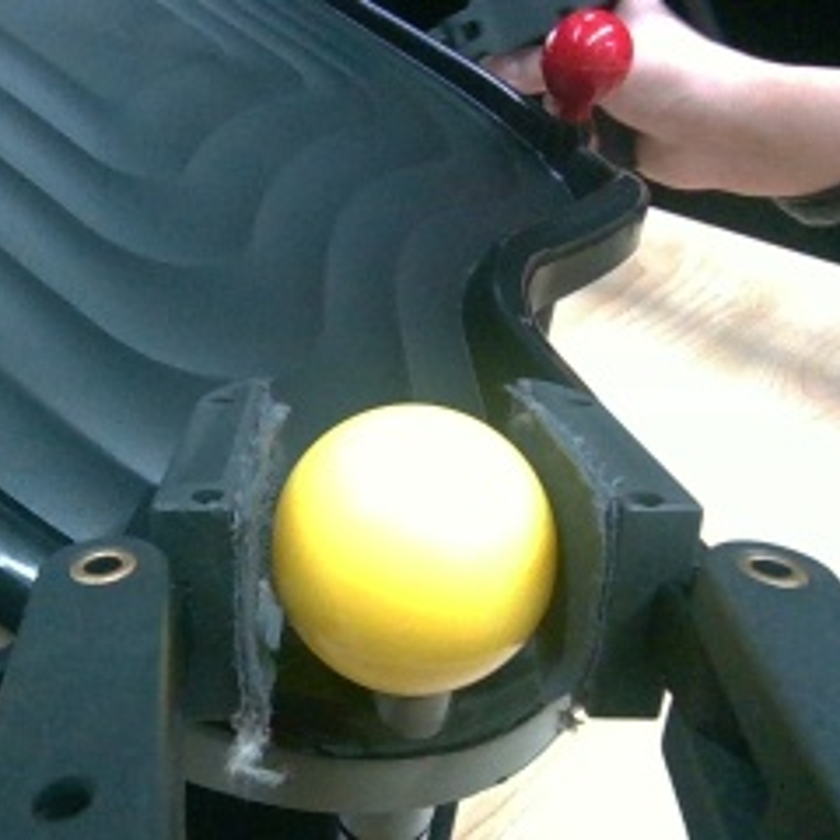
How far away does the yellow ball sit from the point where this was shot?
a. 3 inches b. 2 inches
a

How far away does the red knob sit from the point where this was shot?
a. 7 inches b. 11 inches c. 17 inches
b

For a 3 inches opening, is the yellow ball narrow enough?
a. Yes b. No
a

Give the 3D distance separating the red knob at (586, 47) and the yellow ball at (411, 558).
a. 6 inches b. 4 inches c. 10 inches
c

